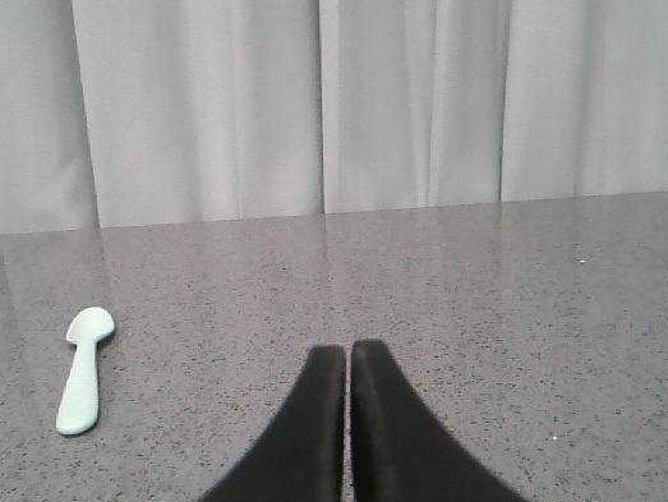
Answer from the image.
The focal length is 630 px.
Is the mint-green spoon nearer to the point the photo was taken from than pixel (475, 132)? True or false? true
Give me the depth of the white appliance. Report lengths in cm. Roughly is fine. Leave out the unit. not in this picture
